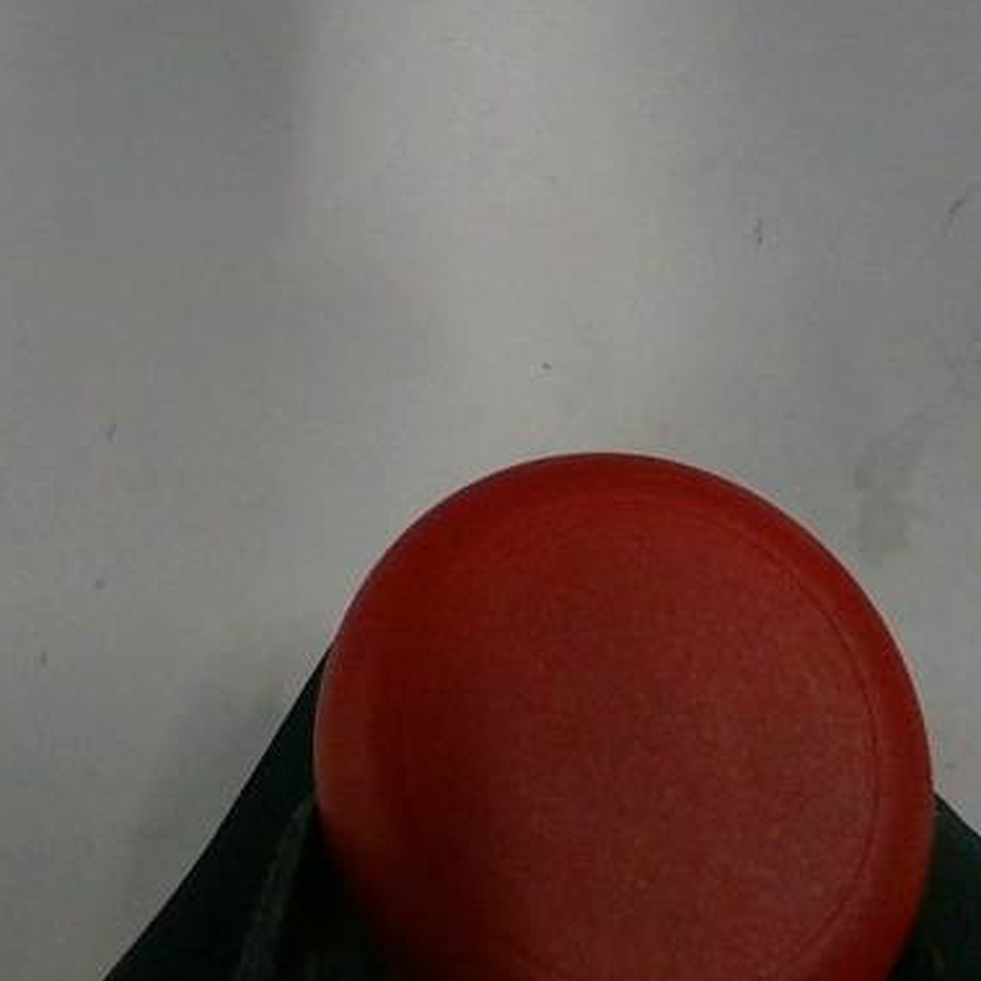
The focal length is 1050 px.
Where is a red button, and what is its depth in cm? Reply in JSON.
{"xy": [622, 733], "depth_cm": 6.4}
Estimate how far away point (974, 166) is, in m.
0.160
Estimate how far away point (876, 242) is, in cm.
15.4
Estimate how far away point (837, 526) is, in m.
0.131
